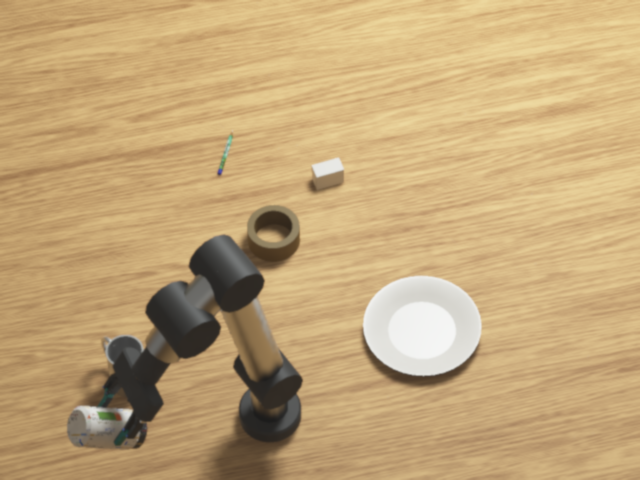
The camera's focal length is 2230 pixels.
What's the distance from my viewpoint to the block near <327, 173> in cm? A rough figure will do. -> 445 cm, roughly.
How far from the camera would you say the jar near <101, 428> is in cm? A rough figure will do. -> Close to 380 cm.
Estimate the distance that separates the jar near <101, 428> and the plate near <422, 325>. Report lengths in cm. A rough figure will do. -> They're about 77 cm apart.
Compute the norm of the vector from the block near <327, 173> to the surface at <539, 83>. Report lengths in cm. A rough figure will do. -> My estimate is 51 cm.
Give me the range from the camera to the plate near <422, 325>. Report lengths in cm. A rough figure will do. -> 429 cm, roughly.
